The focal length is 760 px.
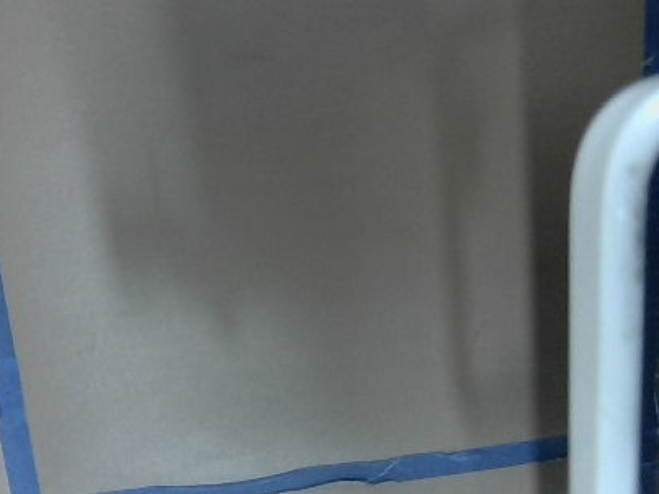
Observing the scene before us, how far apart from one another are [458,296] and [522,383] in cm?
4.5

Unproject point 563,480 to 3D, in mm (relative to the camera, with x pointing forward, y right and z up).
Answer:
(300, 95, -95)

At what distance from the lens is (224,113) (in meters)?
0.261

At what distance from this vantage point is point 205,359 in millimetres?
273

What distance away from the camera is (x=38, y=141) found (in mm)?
254

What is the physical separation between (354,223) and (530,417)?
0.348 ft

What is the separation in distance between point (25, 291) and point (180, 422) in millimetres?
71

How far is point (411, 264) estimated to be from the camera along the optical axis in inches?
10.94

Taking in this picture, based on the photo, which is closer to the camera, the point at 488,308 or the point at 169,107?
the point at 169,107

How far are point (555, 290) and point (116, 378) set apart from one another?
0.543ft

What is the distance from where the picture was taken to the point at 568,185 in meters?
0.281

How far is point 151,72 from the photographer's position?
25.6cm

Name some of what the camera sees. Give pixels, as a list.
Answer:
- white wire handle [604, 398]

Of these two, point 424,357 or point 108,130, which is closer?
point 108,130

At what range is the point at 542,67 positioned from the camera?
27.3 cm

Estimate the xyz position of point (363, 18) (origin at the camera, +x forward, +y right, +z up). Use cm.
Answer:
(26.2, 1.2, 7.7)

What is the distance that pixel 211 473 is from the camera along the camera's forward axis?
280mm

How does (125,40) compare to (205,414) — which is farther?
(205,414)
